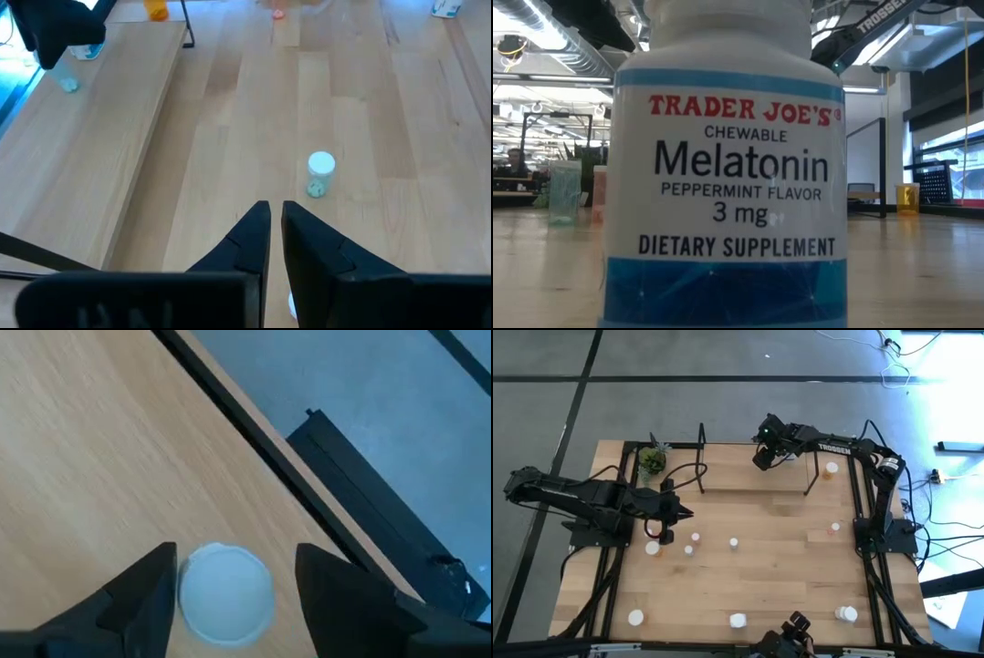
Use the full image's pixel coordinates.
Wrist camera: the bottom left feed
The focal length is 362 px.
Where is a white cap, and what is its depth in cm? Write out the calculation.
Position in the image: (226, 591)
Edge pixels: (225, 544), (225, 647)
Apparent span = 647 − 544 = 103 px
Real span ≈ 2.7 cm
Depth = focal length × real span ÷ apparent span = 362 × 2.7 ÷ 103 = 9.5 cm
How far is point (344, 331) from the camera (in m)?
1.207
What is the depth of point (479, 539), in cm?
114.6
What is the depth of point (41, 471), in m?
0.155
